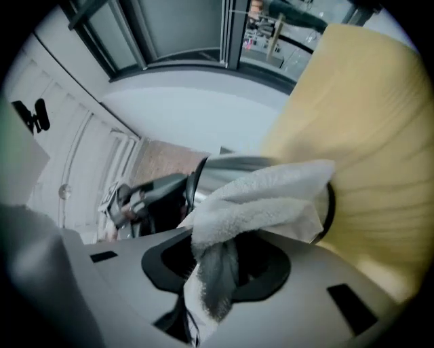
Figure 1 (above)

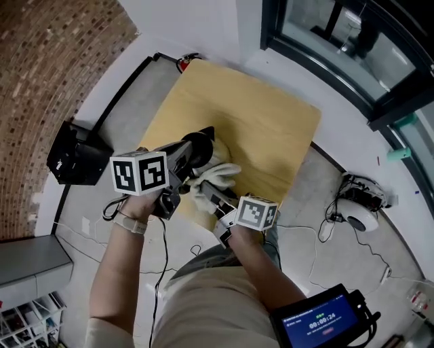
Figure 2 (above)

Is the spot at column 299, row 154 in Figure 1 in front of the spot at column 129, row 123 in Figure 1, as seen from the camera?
Yes.
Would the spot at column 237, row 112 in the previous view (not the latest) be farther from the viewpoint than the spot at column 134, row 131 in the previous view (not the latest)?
No.
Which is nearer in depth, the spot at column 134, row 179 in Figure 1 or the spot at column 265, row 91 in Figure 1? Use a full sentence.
Checking the spot at column 134, row 179 in Figure 1 against the spot at column 265, row 91 in Figure 1, the one with less depth is the spot at column 265, row 91 in Figure 1.
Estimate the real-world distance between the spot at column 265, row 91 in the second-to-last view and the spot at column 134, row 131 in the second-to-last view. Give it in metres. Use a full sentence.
Measured point to point, the spot at column 265, row 91 in the second-to-last view and the spot at column 134, row 131 in the second-to-last view are 2.14 m apart.
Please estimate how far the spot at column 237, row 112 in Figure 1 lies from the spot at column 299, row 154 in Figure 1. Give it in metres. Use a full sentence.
The spot at column 237, row 112 in Figure 1 and the spot at column 299, row 154 in Figure 1 are 0.64 m apart.
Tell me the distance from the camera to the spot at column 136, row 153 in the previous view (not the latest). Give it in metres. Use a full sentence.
The picture puts the spot at column 136, row 153 in the previous view (not the latest) at a depth of 1.64 m.
